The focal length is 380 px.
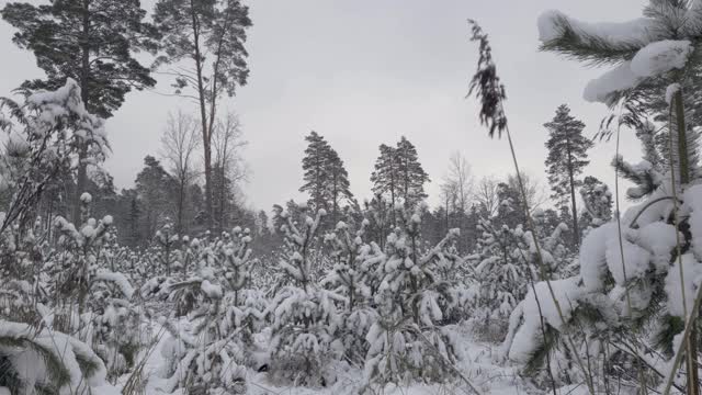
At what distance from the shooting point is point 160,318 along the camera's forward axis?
4.49 metres

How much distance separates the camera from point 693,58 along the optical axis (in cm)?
171

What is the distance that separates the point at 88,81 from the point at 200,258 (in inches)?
253

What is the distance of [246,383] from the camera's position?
4.54m

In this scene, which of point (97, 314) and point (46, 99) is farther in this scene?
point (97, 314)

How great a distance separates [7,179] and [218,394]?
109 inches

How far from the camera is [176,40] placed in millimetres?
15188

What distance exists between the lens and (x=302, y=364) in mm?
5758

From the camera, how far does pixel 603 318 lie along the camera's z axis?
1.61m

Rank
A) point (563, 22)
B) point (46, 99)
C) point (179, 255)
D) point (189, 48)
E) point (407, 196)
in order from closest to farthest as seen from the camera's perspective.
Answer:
point (563, 22) → point (46, 99) → point (179, 255) → point (189, 48) → point (407, 196)

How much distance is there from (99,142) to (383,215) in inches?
244

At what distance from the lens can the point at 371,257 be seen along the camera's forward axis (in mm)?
6777

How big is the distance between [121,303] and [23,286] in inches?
132

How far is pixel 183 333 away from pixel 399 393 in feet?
9.97

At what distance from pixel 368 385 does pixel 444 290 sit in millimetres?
3273

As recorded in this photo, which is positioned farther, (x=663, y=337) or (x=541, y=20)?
(x=541, y=20)

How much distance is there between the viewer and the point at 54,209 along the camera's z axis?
3732 mm

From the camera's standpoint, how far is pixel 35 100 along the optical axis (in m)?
2.63

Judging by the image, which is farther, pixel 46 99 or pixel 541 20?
pixel 46 99

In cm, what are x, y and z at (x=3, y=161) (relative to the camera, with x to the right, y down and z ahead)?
(-223, -23, 246)

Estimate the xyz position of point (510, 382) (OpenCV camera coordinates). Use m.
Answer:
(2.12, 2.45, 5.09)

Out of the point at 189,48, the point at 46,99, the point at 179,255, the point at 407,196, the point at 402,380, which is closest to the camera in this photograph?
the point at 46,99

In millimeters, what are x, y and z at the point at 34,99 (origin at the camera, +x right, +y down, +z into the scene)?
(-2165, -672, 2629)
